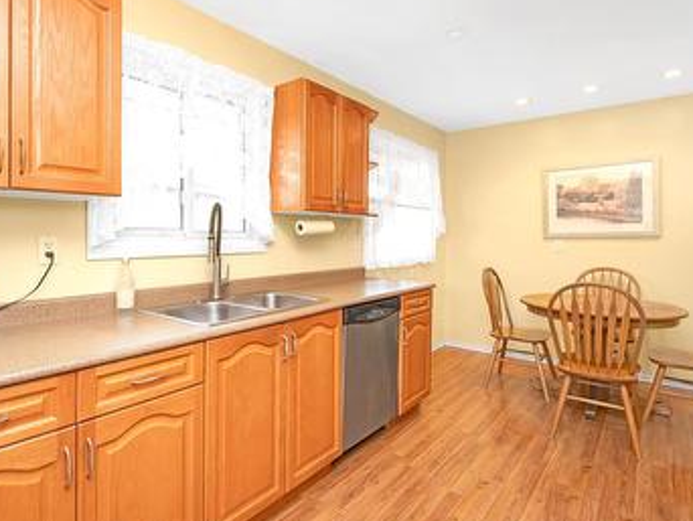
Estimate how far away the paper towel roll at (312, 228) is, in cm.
264.5
